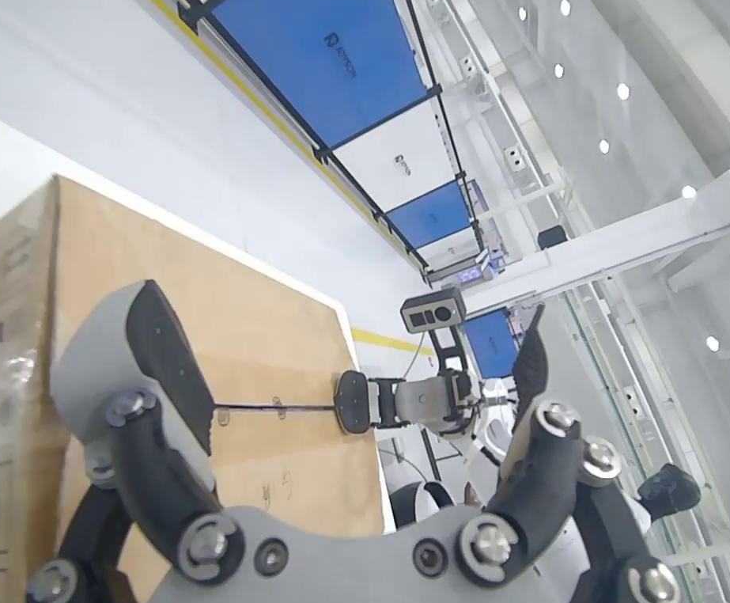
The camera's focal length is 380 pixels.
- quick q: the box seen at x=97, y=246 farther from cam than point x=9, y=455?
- yep
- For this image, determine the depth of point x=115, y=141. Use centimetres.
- 118.5 centimetres
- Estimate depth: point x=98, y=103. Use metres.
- 1.164 metres
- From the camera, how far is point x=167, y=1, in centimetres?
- 174.5 centimetres
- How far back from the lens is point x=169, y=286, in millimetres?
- 225 millimetres
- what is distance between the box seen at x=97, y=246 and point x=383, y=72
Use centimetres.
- 289.5 centimetres
